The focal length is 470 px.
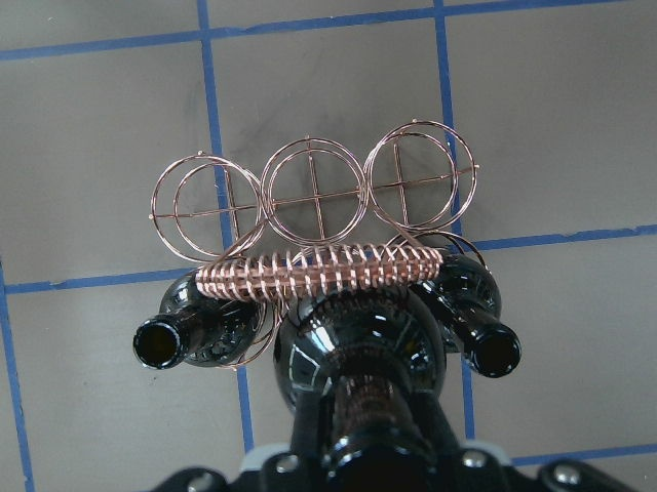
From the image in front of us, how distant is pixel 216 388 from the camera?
19.87 inches

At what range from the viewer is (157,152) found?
486mm

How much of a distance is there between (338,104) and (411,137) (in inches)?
3.22

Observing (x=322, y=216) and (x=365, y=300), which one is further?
(x=322, y=216)

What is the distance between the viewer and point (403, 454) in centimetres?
10.7

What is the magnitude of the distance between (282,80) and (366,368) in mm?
389

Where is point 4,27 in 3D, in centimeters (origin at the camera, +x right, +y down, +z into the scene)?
(-33.4, -21.9, 47.5)

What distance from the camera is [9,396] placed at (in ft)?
1.657

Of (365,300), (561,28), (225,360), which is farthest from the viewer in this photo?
(561,28)

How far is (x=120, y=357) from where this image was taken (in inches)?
19.77

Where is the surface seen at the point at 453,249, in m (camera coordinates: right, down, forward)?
(0.121, 0.007, 0.483)

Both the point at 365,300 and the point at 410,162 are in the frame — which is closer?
the point at 365,300

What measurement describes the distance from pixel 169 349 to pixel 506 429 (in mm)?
405

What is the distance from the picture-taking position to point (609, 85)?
0.480 m

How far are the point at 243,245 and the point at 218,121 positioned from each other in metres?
0.130

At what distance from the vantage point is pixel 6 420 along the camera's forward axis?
19.97 inches

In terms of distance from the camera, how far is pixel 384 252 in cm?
18.7

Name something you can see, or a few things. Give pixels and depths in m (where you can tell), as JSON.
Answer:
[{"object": "wrapped handle", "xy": [317, 271], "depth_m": 0.177}, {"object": "held bottle", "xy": [359, 369], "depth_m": 0.156}, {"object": "end rings", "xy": [202, 157]}]
